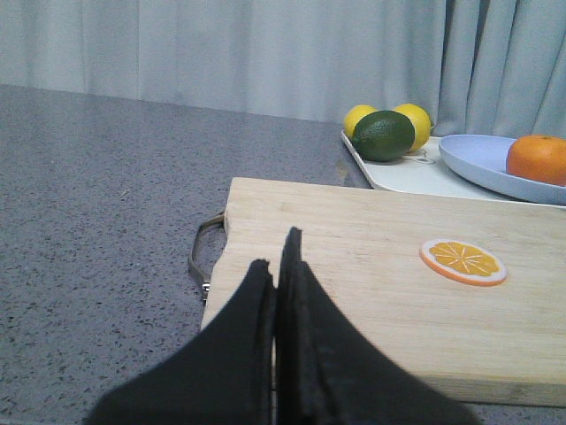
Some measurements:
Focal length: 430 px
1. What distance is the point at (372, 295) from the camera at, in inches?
about 10.2 in
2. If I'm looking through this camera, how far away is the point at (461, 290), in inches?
about 10.8 in
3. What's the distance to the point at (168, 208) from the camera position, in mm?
about 371 mm
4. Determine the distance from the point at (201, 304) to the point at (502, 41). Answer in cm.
about 70.9 cm
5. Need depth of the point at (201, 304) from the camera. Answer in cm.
about 25.5 cm
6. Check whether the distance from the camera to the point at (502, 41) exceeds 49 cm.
yep
